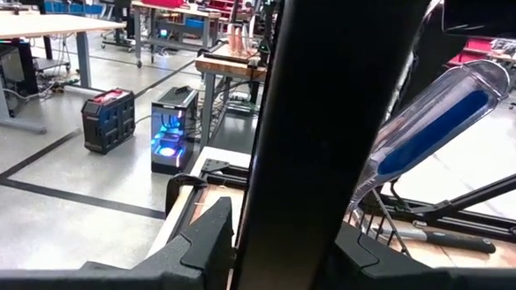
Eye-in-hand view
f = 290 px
Input: The dark bar at column 316, row 133: how far above or below the gripper axis, as the wrist camera sees it? Use a full sentence.
Output: Aligning the fingers with the dark bar at column 316, row 133, as seen in the wrist camera, takes a vertical move of 41mm up.
Input: Give me the side offset to the dark bar at column 316, row 133, measured from the fingertips. Use a full sentence.
Output: The lateral shift required before the jaws line up with the dark bar at column 316, row 133 is 6mm right.
Input: Camera-to-dark bar at column 316, row 133 range? Use a full sentence.
Output: The dark bar at column 316, row 133 sits 58mm from the camera.
